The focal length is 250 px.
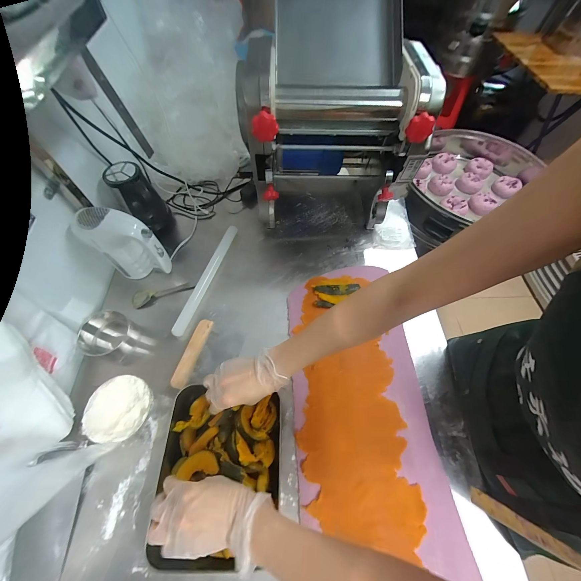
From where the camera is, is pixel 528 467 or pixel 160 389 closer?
pixel 528 467

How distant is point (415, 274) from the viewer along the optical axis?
324 mm

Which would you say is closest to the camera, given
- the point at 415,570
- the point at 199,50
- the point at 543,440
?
the point at 415,570

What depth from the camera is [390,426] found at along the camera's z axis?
0.483m

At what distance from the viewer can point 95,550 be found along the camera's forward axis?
0.395 meters

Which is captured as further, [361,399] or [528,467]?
[361,399]

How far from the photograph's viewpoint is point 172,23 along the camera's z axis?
73.5cm

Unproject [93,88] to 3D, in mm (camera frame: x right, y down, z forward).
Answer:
(-364, -373, 464)

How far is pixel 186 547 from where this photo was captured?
0.979 ft

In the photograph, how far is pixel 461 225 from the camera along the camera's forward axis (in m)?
0.779

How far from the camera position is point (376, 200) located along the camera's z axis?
637mm

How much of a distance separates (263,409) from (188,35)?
100.8 centimetres

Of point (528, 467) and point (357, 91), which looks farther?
point (357, 91)

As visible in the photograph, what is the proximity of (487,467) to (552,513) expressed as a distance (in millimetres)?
80

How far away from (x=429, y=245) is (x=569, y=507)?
72.6cm

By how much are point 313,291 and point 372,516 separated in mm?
429

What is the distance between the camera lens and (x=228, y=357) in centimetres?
55.1

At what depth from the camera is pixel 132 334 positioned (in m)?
0.567

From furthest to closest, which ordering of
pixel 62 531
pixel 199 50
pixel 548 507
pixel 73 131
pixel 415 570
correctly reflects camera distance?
pixel 199 50, pixel 73 131, pixel 62 531, pixel 548 507, pixel 415 570

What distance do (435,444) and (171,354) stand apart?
603mm

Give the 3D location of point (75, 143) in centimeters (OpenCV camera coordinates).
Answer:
(-45.9, -31.3, 53.7)

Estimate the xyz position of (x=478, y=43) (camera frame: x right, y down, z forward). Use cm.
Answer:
(126.2, -165.8, 168.8)

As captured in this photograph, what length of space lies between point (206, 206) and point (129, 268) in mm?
289
